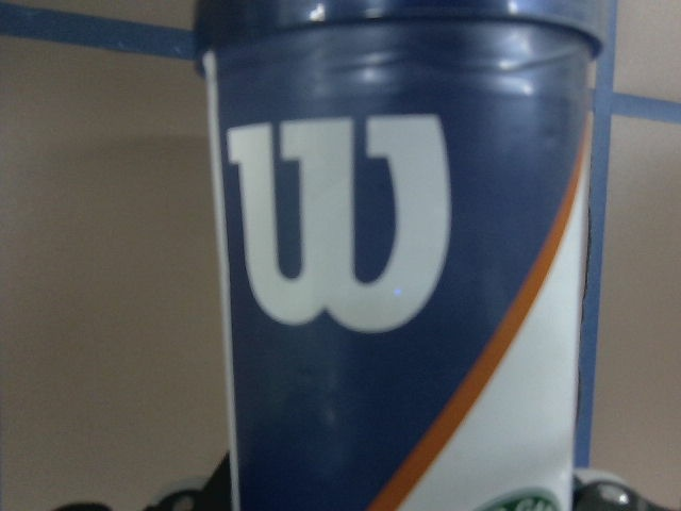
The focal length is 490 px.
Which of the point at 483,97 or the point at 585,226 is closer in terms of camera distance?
the point at 483,97

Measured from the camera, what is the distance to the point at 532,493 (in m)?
0.099

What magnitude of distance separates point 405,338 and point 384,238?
15 mm

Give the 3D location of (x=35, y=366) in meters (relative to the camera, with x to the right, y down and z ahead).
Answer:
(-0.099, 0.035, 0.159)

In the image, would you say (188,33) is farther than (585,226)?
No

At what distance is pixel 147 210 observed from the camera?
0.166 metres

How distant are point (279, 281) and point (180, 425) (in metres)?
0.120

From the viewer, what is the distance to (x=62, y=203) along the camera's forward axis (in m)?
0.158

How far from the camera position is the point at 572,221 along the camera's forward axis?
0.101 m

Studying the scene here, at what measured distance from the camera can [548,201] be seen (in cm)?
8.6

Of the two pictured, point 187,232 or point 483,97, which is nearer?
point 483,97

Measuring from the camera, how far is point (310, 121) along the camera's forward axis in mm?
74

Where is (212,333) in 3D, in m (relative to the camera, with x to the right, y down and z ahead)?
(-0.046, 0.027, 0.176)

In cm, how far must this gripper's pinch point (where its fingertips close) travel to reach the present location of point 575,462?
12.6

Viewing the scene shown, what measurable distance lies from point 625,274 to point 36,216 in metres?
0.243

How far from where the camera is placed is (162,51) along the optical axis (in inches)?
6.48

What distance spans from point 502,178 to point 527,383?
3.9cm

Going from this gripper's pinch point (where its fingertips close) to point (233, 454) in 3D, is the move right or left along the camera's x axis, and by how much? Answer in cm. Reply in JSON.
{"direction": "left", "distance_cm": 3.4}

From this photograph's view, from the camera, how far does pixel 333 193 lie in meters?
0.073

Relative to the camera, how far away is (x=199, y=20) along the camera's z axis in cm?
14.5

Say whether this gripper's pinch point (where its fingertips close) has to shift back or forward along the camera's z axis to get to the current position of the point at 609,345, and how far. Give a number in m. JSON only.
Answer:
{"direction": "forward", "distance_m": 0.071}

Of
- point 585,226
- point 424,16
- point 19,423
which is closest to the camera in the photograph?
point 424,16

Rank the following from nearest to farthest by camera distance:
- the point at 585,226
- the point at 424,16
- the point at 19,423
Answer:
1. the point at 424,16
2. the point at 19,423
3. the point at 585,226

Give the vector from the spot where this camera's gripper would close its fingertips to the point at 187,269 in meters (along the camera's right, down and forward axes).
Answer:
(-0.066, -0.053, 0.011)

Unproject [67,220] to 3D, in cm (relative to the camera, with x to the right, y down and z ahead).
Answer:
(-8.9, -1.2, 15.9)
